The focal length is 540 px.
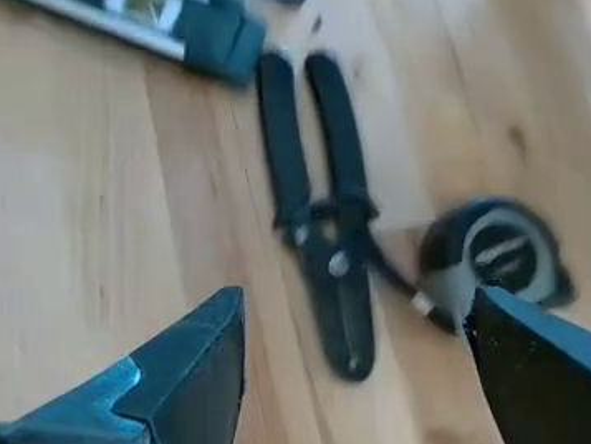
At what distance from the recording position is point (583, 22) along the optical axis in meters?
0.350

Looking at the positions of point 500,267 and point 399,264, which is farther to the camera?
point 399,264

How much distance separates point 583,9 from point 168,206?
0.309 m

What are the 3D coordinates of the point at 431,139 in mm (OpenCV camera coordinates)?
(73, -44, 285)

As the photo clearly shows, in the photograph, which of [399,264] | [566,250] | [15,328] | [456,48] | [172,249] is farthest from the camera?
[456,48]

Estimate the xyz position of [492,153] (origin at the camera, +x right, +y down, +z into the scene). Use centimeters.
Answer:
(10.9, -3.8, 29.4)

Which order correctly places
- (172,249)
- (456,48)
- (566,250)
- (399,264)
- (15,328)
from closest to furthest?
(15,328), (172,249), (399,264), (566,250), (456,48)

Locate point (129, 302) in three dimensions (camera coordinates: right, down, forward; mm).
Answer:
(-67, 32, 219)

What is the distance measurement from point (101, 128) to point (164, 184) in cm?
3.8

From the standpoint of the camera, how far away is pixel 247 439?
214 mm

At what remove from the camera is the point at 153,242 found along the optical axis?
22.9 cm

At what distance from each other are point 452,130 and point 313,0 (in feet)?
0.343

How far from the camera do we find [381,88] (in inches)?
11.31

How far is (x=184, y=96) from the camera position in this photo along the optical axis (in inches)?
10.02

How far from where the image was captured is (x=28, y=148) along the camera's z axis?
8.99 inches

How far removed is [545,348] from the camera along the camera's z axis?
0.076 meters

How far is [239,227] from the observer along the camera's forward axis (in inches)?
9.49

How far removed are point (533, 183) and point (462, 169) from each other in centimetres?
4.5

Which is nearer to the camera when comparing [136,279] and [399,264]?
[136,279]

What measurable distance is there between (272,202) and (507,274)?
0.110 metres

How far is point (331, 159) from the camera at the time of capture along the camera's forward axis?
255 mm

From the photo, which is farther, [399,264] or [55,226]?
[399,264]

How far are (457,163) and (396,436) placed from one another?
0.466 ft
